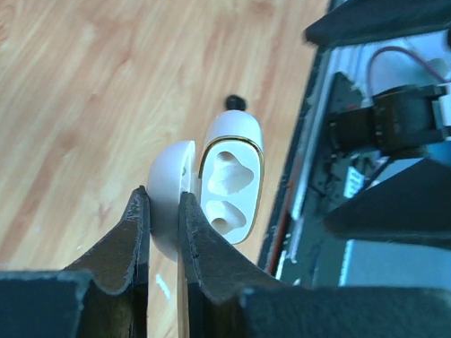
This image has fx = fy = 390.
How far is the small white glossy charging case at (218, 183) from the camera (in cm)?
13.9
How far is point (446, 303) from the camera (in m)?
0.034
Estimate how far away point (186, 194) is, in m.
0.138
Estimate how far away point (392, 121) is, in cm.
46.6
